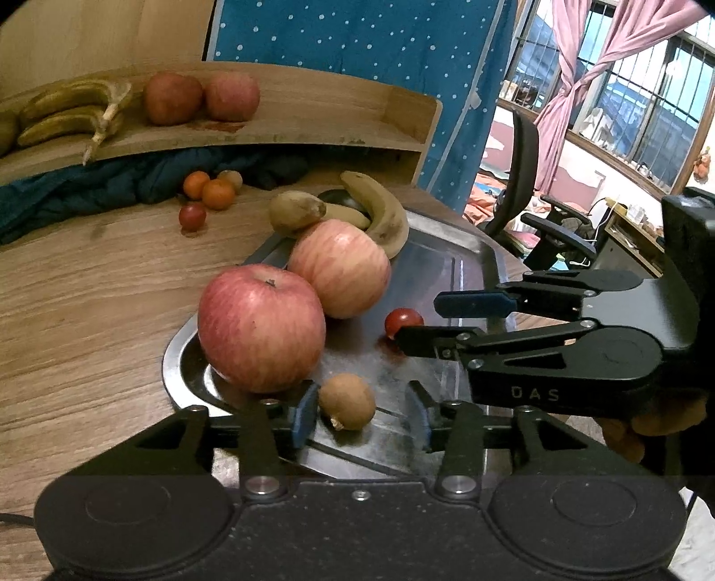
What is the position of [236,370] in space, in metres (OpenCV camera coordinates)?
(-0.054, 0.027, 0.137)

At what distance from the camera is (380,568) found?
3.8 cm

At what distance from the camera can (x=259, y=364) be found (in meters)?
0.134

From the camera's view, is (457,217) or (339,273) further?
(457,217)

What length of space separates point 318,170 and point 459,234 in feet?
0.667

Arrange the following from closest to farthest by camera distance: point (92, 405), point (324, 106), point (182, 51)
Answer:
point (92, 405) → point (182, 51) → point (324, 106)

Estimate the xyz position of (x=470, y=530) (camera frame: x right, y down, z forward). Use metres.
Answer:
(0.019, 0.038, 0.046)

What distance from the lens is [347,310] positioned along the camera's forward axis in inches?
7.54

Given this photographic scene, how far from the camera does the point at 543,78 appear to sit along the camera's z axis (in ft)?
6.337

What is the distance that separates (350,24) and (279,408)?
49.2cm

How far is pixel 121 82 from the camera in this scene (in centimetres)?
20.5

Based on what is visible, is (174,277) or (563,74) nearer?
(174,277)

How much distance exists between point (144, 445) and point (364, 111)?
20.16 inches

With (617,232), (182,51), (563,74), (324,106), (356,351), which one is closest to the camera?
(356,351)

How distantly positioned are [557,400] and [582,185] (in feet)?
8.179

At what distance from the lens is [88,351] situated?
14.5 centimetres

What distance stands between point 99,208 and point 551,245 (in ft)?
3.047

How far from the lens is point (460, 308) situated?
0.199 meters

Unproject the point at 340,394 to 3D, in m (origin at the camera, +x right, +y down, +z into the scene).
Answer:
(-0.009, 0.040, 0.151)

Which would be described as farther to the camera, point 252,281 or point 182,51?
point 182,51

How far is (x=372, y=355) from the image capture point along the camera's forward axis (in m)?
0.205

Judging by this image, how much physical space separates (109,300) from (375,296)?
0.577 feet

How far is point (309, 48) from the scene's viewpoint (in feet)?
1.163
